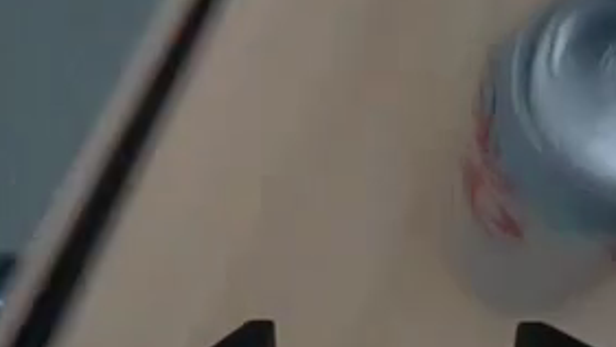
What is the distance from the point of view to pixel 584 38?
5.83 inches

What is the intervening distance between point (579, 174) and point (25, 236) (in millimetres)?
1321

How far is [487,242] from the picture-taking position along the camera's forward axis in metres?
0.261

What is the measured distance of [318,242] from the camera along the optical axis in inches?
10.52

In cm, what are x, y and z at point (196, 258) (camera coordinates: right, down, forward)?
(-4.2, 3.2, 27.0)

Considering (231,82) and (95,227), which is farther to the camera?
(95,227)

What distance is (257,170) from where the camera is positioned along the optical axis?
279 mm

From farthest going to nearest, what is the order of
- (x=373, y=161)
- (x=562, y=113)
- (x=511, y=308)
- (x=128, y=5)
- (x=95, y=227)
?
(x=128, y=5)
(x=95, y=227)
(x=373, y=161)
(x=511, y=308)
(x=562, y=113)

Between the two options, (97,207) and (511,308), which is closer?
(511,308)

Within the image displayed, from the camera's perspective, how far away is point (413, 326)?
25.3 cm

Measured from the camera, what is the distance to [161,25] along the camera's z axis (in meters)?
0.462

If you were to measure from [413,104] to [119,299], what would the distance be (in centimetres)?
13.6

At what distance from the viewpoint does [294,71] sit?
0.291 meters

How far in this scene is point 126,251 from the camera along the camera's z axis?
0.273 m

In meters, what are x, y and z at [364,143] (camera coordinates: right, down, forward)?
(0.022, -0.011, 0.278)

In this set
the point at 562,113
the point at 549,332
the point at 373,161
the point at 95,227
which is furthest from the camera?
the point at 95,227

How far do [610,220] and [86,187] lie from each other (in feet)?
1.133

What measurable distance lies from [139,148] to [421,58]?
21.1 cm

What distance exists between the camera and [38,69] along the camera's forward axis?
4.738ft

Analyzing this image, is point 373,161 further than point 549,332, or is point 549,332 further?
point 373,161

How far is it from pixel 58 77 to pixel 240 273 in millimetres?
1276

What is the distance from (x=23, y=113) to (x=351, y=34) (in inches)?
49.59

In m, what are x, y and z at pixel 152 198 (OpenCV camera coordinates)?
(-0.060, 0.010, 0.279)
